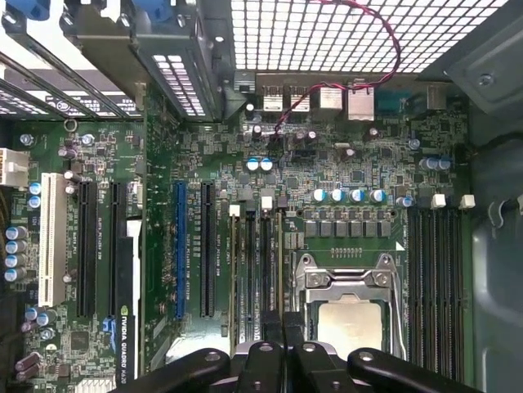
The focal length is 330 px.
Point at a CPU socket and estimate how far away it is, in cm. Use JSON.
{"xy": [351, 323], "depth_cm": 21.7}
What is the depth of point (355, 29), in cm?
14.7
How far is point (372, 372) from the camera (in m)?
0.098
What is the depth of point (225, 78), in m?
0.200
